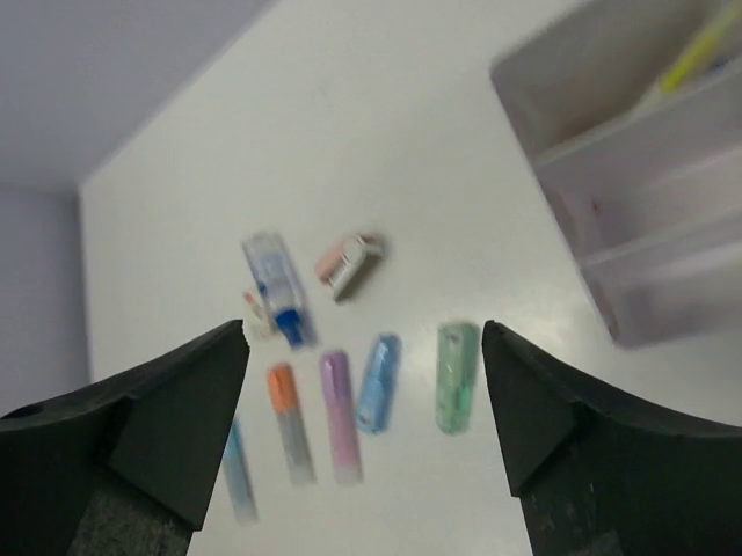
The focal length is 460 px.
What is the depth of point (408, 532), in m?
0.372
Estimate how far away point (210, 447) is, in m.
0.119
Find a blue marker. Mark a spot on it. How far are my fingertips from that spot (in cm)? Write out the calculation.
Where the fingertips would meet: pixel (363, 333), depth ≈ 14.9 cm
Blue marker: pixel (377, 390), depth ≈ 38.5 cm
Ahead = object depth − fingertip depth = 38.5 − 14.9 = 23.6 cm
Right of the fingertips ≈ 0.3 cm
Down from the fingertips ≈ 7.9 cm
Distance = √(ahead² + right² + down²) = √(23.6² + 0.3² + 7.9²) = 24.9 cm
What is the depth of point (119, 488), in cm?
7.8
